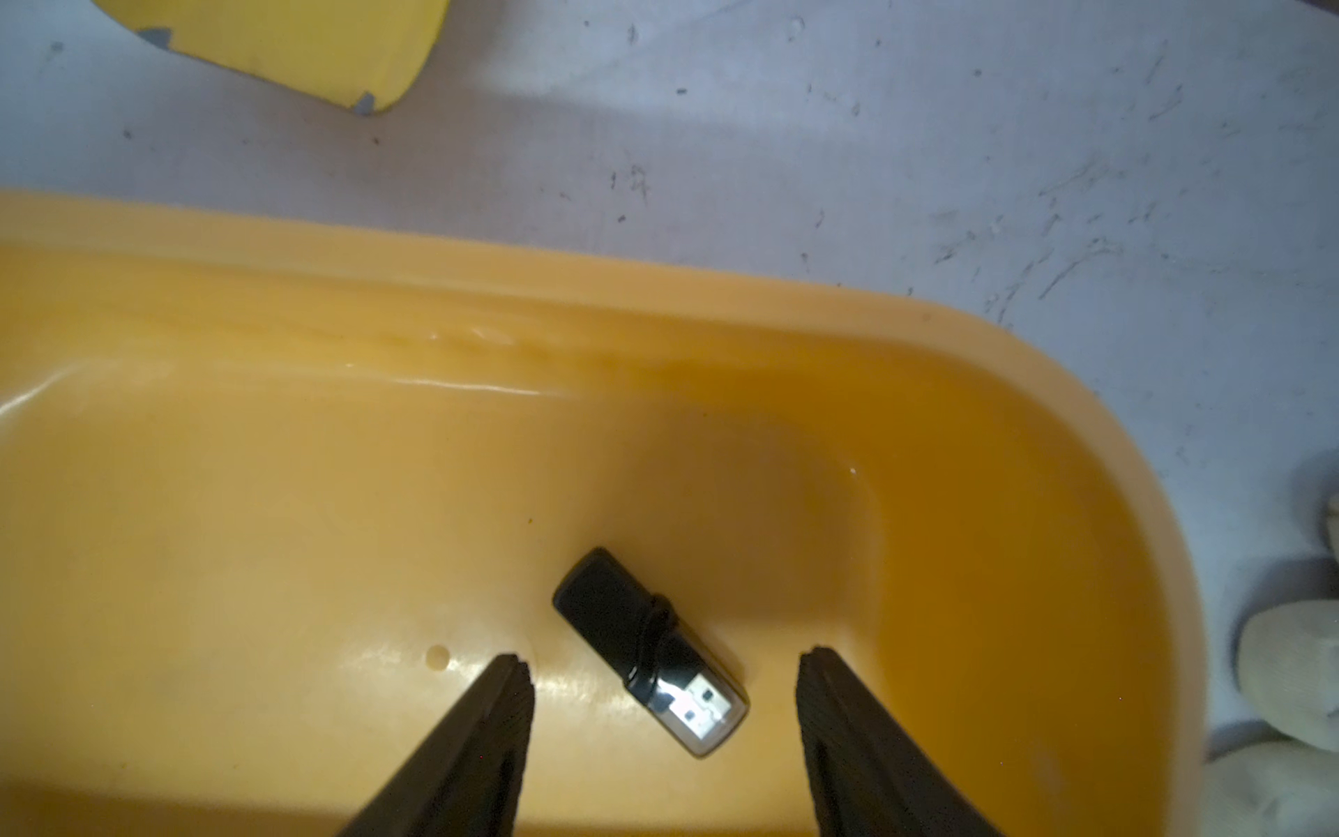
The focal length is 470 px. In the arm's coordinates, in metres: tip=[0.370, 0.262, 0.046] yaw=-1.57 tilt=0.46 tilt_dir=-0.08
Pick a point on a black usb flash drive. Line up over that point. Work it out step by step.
Black usb flash drive: at (639, 638)
Spot straight below the gripper: (661, 638)
Error right in the image ≈ -0.005 m
Error up in the image ≈ 0.000 m
Image right, in the arm's axes = (cos(yaw), sin(yaw)) = (cos(-1.57), sin(-1.57)) = (0.001, -1.000)
Image up, in the arm's axes = (-sin(yaw), cos(yaw)) = (1.000, 0.001)
Move = error right * image right + error up * image up = -0.005 * (0.001, -1.000) + 0.000 * (1.000, 0.001) = (0.000, 0.005) m
Target = tip + move = (0.370, 0.262) + (0.000, 0.005) = (0.370, 0.267) m
Distance to move = sqrt(0.000^2 + 0.005^2) = 0.005 m
Already lined up (within 0.02 m)? 0.005 < 0.02, so yes
